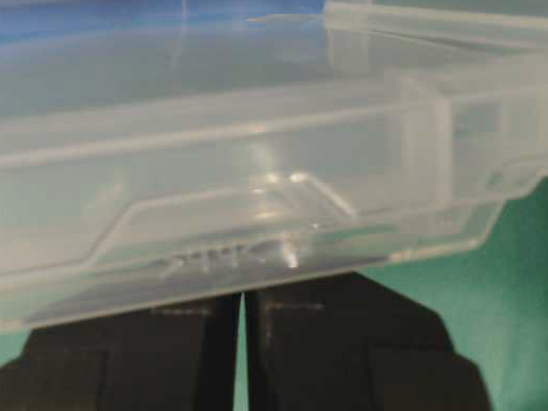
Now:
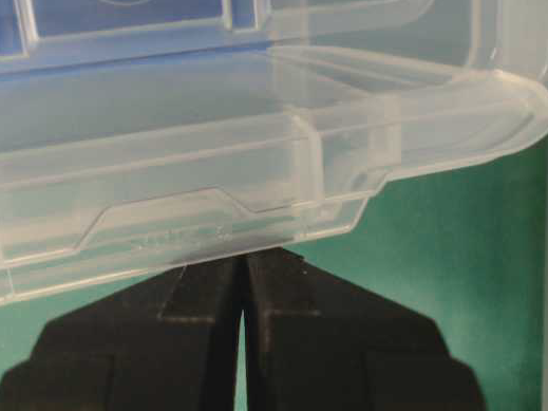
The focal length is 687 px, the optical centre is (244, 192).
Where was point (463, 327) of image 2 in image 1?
[535, 333]
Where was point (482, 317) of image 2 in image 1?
out of view
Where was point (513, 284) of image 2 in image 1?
out of view
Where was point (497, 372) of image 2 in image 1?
out of view
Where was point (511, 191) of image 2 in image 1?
out of view
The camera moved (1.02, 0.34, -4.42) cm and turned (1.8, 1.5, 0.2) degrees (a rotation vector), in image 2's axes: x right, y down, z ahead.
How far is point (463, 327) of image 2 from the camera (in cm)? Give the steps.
Same point in image 1: (535, 333)
Lens distortion: small
Corrected for the turn = (535, 333) rotated by (-1.8, -1.5, -0.2) degrees = (516, 353)
Parallax in x = 516 - 463 = 53 px
Pixels from centre = 516 - 244 = 272 px
Depth = (focal length * move right - pixels from centre * move ahead) / parallax = (687 * 1.02 - 272 * (-4.42)) / 53 = (700.74 - (-1202.24)) / 53 = 1902.98 / 53 = 35.9 cm
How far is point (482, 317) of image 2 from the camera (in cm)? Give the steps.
Same point in image 1: out of view, so can't triangulate
Depth by eye: about 35.0 cm
